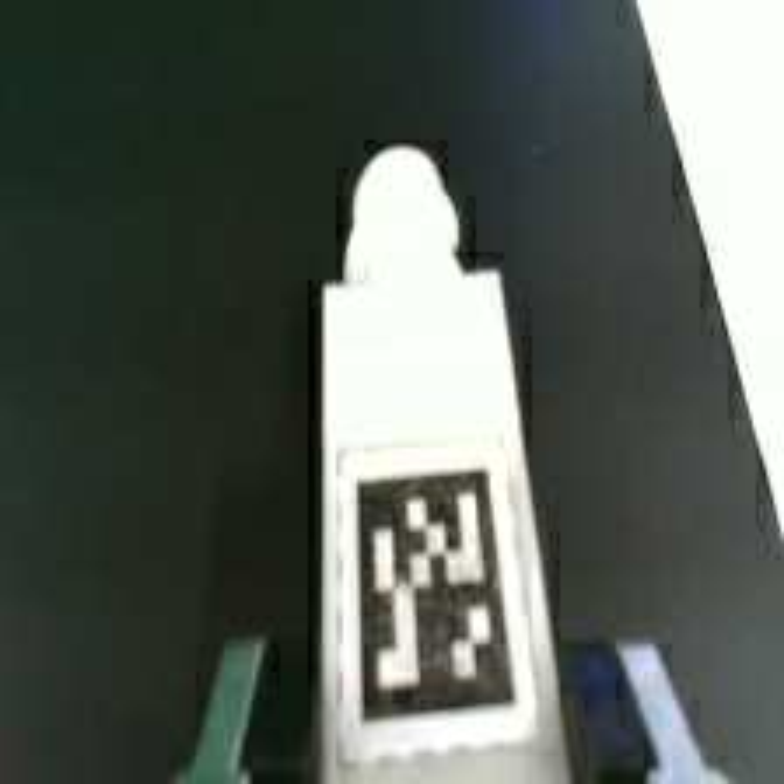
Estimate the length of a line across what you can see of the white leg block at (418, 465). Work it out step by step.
Actual size ≈ 3.0 cm
Edges: (323, 465), (526, 465)
Apparent size = 526 − 323 = 203 px
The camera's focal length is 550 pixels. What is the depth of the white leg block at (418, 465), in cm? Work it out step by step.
Distance from the camera = focal length × actual size ÷ apparent size = 550 × 3.0 ÷ 203 = 8.1 cm
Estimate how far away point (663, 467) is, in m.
0.121
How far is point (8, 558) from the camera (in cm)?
10.5
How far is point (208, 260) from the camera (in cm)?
13.3
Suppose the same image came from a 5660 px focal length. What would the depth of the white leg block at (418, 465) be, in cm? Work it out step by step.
Distance from the camera = focal length × actual size ÷ apparent size = 5660 × 3.0 ÷ 203 = 83.6 cm
